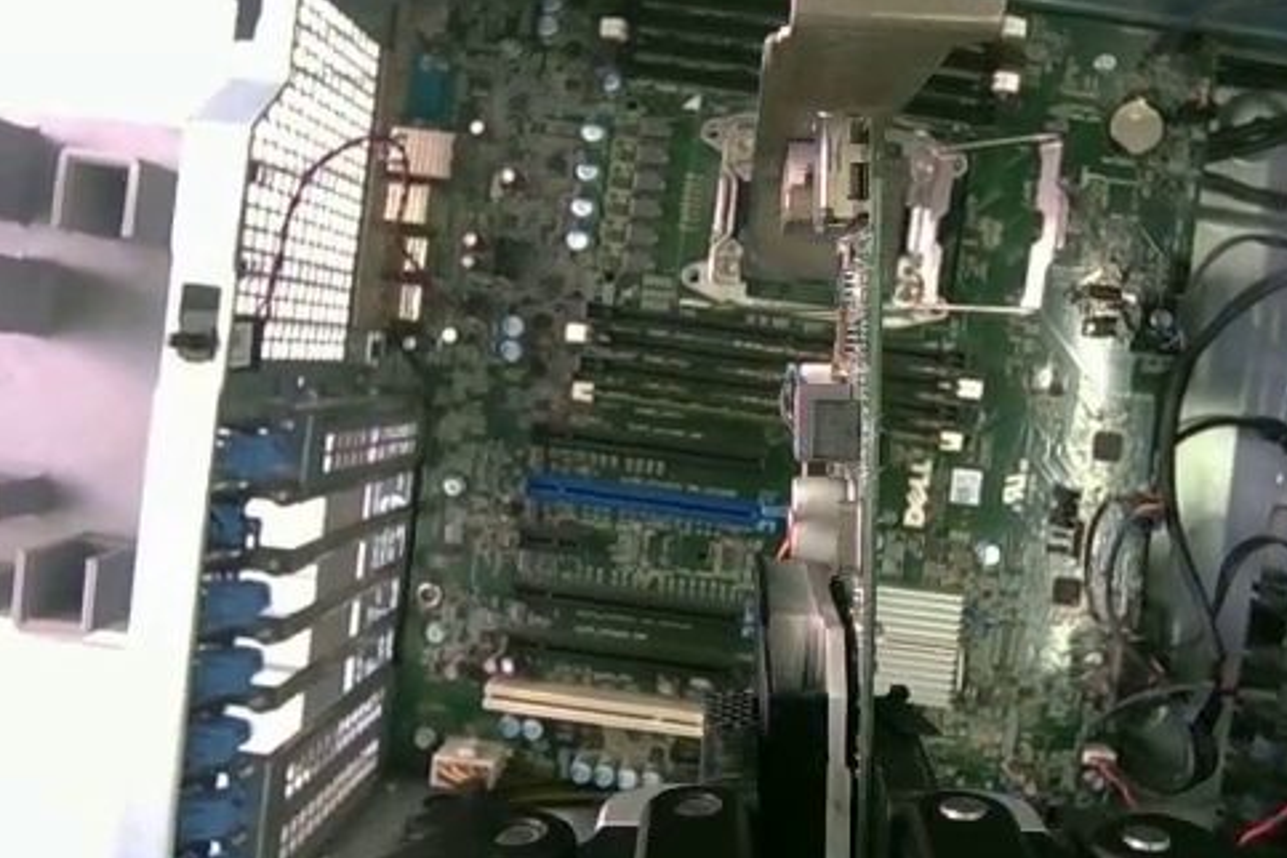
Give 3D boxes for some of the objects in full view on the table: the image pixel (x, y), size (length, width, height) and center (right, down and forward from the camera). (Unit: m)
grey plastic block: [49, 576], [0.032, 0.016, 0.042], [-0.224, 0.059, 0.438] m

